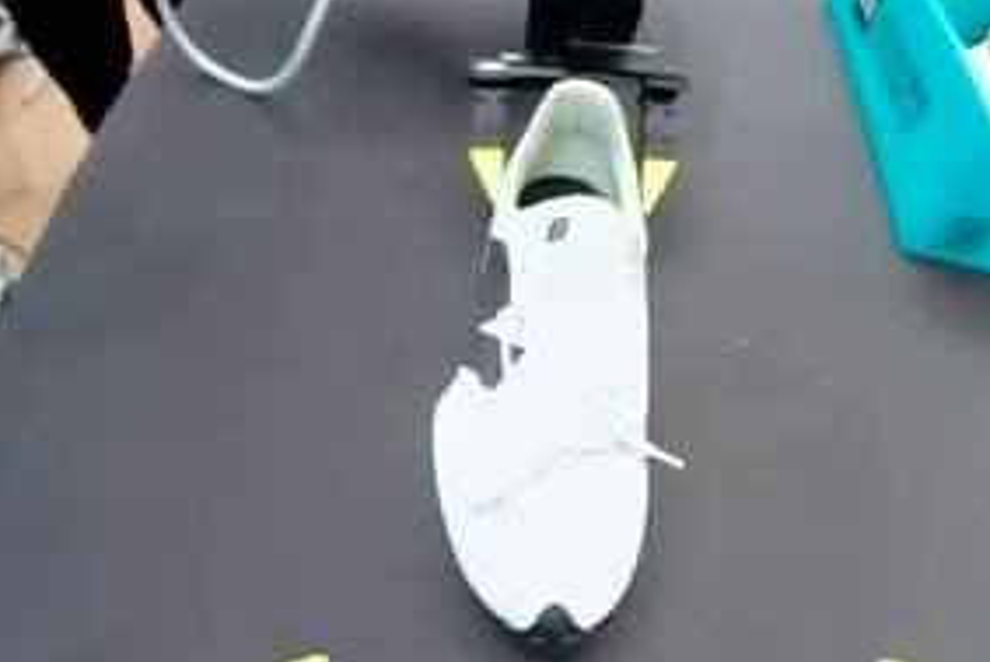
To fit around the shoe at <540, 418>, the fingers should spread 4in.
